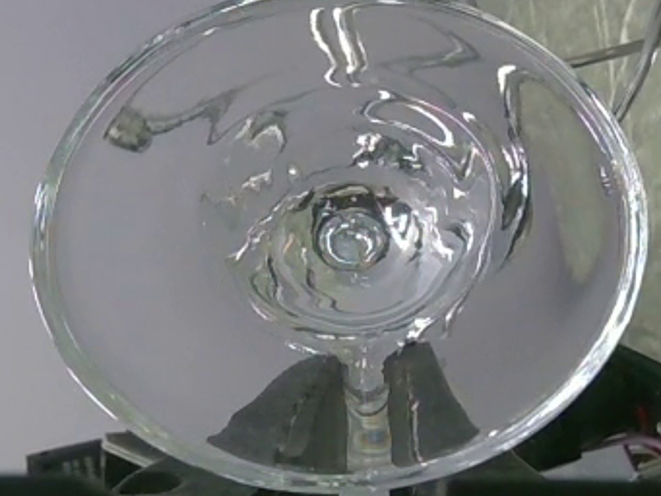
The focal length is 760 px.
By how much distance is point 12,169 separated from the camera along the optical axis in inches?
36.75

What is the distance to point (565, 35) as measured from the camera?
62.3 cm

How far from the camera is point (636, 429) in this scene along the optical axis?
2.193 feet

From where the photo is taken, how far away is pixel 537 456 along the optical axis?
0.654m

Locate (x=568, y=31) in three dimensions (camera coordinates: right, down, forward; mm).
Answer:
(197, -179, 611)

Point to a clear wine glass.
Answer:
[340, 239]

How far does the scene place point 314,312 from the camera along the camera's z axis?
14.1cm

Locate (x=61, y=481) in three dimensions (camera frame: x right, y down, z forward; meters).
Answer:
(-0.012, 0.010, 0.036)

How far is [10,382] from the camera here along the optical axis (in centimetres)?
95.6

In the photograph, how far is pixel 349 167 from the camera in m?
0.146

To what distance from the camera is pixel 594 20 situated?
1.840 feet
